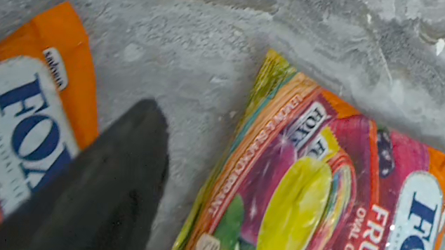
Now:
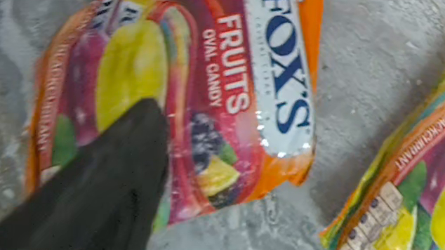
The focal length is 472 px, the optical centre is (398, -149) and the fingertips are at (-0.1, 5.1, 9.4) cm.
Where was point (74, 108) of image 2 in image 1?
out of view
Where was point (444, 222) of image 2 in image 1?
[272, 243]
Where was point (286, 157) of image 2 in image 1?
out of view
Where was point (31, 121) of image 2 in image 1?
out of view
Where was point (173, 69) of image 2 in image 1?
out of view
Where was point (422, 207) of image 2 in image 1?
[244, 241]
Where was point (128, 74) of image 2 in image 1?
out of view
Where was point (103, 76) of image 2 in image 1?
out of view
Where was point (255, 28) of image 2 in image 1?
out of view
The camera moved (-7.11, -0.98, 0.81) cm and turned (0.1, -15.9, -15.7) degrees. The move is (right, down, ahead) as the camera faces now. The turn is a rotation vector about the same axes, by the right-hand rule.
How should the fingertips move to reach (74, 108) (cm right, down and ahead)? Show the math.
Same point in image 1: out of view, so can't triangulate
Depth ≈ 21.9 cm
Right of the camera ≈ -15.0 cm
Down from the camera ≈ 11.1 cm
From the fingertips = (right, down, depth) − fingertips = (-15.0, 11.1, 21.9) − (-0.1, 5.1, 9.4) = (-14.9, 6.0, 12.5) cm
Between the fingers? no
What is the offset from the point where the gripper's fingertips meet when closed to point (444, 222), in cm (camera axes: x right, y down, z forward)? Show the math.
Same point in image 1: (272, 243)
Lens distortion: small
Corrected for the turn = (272, 243) rotated by (-0.1, 15.9, 15.7) degrees = (310, 192)
Shift in x = 310 − 444 = -134 px
Pixels from centre = 310 − 398 = -88 px
Depth = (focal length × move right − pixels from centre × move ahead) ÷ shift = (472 × (-7.11) − (-88) × 0.81) ÷ (-134) = (-3355.92 − (-71.28)) ÷ (-134) = -3284.64 ÷ (-134) = 24.5 cm
Right of the camera ≈ 2.5 cm
Down from the camera ≈ 18.0 cm
From the fingertips = (right, down, depth) − fingertips = (2.5, 18.0, 24.5) − (-0.1, 5.1, 9.4) = (2.6, 12.9, 15.1) cm
Between the fingers? no
